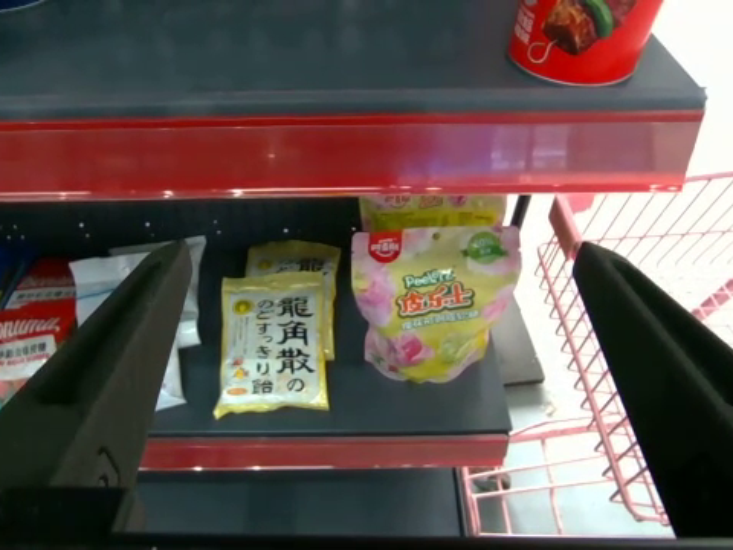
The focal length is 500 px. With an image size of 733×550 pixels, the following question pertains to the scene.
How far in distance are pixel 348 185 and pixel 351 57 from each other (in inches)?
2.97

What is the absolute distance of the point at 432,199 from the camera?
580 mm

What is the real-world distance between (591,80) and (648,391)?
21.4cm

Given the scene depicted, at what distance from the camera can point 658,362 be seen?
0.310 feet

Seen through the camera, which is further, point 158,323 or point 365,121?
point 365,121

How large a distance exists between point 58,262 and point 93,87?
540 mm

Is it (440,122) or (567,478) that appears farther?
(567,478)

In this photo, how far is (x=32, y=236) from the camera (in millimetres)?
700

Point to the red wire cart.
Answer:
(710, 291)

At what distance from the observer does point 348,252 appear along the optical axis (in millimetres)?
773

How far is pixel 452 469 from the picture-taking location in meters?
0.98

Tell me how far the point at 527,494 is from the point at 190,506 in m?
0.66

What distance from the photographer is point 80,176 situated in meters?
0.24

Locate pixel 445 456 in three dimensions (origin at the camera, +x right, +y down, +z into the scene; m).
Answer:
(0.098, 0.228, 0.630)

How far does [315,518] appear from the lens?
893 mm

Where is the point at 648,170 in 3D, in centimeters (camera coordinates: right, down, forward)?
(15.2, -5.7, 27.5)

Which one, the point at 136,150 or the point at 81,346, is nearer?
the point at 81,346

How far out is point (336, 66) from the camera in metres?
0.27
